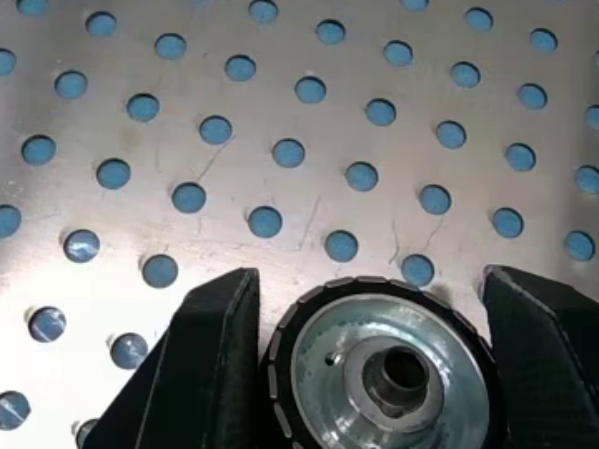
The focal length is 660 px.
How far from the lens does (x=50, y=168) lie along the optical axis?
0.13 m

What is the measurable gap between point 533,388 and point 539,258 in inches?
2.22

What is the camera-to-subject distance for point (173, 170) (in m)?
0.13

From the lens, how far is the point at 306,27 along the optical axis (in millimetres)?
149

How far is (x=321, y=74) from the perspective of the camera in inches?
5.72

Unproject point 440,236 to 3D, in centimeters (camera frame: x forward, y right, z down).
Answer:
(13.4, 2.8, 0.3)

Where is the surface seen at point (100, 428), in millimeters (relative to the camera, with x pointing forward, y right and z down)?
(68, -21, 21)

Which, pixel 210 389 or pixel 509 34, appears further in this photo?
pixel 509 34

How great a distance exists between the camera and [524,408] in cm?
8.5

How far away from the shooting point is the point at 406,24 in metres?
0.15

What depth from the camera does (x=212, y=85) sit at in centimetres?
14.2

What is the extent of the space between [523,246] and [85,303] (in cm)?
8.7

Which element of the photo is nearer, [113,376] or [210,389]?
[210,389]

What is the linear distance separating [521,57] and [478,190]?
3.6 cm

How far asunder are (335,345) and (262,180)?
0.160ft

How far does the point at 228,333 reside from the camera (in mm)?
78

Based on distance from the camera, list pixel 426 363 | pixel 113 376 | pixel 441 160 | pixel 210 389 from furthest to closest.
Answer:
pixel 441 160
pixel 113 376
pixel 426 363
pixel 210 389

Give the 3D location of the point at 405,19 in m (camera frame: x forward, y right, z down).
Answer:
(0.152, 0.024, -0.048)

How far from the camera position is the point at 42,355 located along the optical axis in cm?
11.7

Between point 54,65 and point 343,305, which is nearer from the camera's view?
point 343,305

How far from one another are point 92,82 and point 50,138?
0.051 ft

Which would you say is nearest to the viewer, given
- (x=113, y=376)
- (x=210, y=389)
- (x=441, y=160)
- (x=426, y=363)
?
(x=210, y=389)
